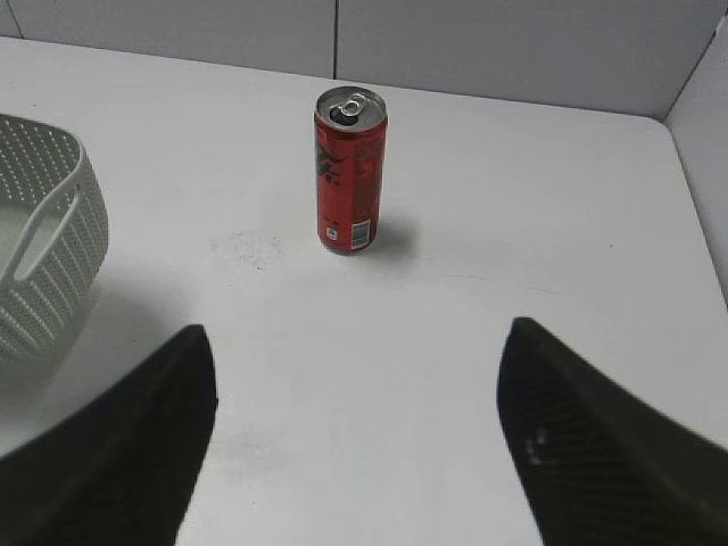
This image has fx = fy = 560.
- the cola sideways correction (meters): left by 0.003
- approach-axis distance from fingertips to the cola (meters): 0.310
